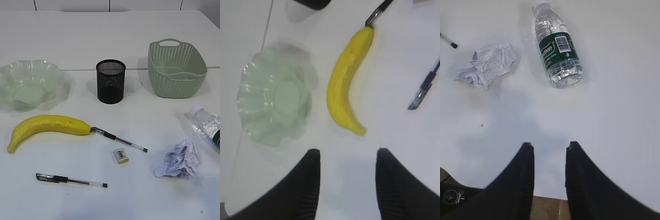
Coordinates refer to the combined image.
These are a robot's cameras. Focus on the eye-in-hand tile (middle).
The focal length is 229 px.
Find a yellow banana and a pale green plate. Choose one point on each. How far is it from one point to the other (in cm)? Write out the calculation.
Yellow banana: at (345, 79), depth ≈ 41.6 cm
Pale green plate: at (247, 93), depth ≈ 56.6 cm
Offset in the image plane ≈ 24.0 cm
Depth offset = 56.6 - 41.6 = 15.0 cm
Straight-line distance = √(offset in the image plane² + depth offset²) = √(24.0² + 15.0²) = 28.3 cm
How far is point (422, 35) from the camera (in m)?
0.37
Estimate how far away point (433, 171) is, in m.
0.36
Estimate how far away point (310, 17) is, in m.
0.50
